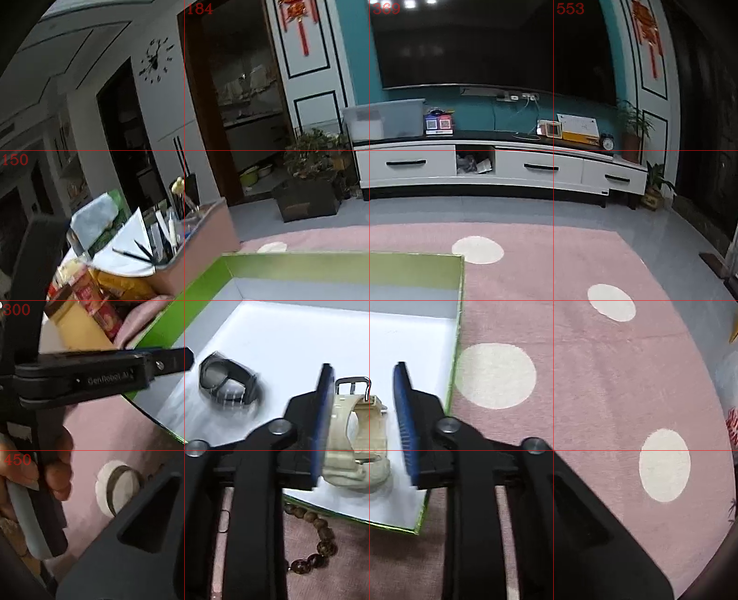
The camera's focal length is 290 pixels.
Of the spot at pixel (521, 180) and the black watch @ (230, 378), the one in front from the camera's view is the black watch @ (230, 378).
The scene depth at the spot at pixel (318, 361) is 26.0 centimetres.
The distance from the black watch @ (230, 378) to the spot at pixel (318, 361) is 8.4 centimetres.
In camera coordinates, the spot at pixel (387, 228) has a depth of 43.5 centimetres.
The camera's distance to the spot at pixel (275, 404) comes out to 22.8 centimetres.
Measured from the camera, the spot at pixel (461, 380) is 22.1 centimetres away.
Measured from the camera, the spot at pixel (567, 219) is 131.8 centimetres away.
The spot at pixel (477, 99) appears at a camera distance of 144.1 centimetres.
